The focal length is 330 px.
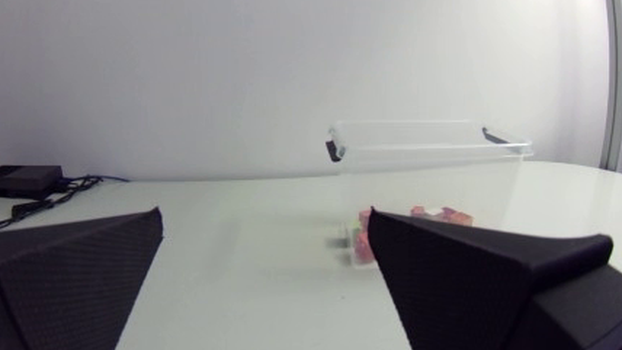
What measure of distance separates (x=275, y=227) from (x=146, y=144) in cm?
42.0

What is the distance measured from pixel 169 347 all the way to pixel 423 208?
342mm

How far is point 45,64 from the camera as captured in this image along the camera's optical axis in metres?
0.620

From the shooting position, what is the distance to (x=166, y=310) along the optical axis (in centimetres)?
34.5

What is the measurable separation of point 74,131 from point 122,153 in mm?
154

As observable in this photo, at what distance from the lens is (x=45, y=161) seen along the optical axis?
70.4 cm

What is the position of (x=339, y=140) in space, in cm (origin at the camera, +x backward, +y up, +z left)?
(-43.2, 4.5, -3.8)

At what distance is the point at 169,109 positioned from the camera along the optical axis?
28.54 inches

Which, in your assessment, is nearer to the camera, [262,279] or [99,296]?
[99,296]

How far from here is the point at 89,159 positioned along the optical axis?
0.727m

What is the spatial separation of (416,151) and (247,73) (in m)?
0.496

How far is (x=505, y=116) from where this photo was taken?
88.9cm

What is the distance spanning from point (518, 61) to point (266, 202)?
85.8cm

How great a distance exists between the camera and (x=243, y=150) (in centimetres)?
78.8

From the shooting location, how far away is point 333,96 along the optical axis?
78.1 cm

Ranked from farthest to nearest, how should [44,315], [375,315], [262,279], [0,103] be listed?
[0,103]
[262,279]
[375,315]
[44,315]

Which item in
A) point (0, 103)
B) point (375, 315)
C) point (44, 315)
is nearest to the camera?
point (44, 315)

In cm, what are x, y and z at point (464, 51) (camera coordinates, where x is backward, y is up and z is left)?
(-79.9, 32.3, -43.7)

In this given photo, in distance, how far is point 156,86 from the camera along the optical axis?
70.1 cm

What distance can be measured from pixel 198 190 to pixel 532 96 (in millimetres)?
1045

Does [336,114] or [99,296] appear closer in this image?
[99,296]

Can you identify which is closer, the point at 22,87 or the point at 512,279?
the point at 512,279

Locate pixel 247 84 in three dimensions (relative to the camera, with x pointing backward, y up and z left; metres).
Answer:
(-0.738, 0.210, 0.146)
